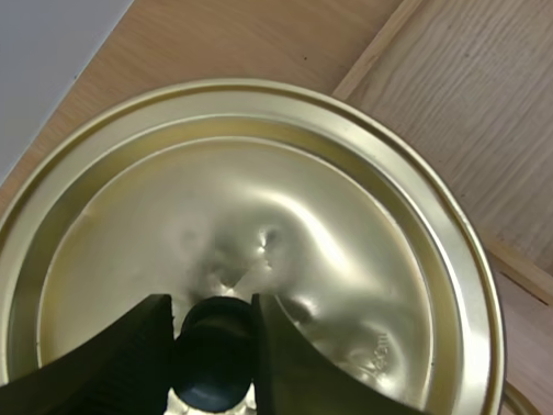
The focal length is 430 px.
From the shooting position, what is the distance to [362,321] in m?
0.14

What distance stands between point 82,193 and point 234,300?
0.198ft

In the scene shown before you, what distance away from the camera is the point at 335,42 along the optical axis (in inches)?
10.11

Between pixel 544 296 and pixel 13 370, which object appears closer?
pixel 13 370

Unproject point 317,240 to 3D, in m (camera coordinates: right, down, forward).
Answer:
(0.013, 0.011, 0.140)

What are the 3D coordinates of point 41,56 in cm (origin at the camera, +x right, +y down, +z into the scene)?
(-16.0, -10.3, 28.0)

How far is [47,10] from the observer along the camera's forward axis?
0.28 m

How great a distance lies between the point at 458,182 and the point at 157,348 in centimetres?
18.8

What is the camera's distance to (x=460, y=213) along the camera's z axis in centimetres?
12.9

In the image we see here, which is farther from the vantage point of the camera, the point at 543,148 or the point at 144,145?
the point at 543,148

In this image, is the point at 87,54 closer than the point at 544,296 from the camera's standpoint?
No

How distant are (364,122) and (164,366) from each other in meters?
0.09

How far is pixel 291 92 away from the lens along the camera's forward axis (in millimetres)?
129

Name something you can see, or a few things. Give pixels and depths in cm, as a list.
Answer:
- lid [261,228]: 14.0 cm

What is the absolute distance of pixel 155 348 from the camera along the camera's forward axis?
104mm

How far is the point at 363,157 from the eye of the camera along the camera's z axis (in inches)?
5.18

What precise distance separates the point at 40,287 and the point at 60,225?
0.02m

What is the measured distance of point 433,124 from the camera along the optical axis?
0.783 feet
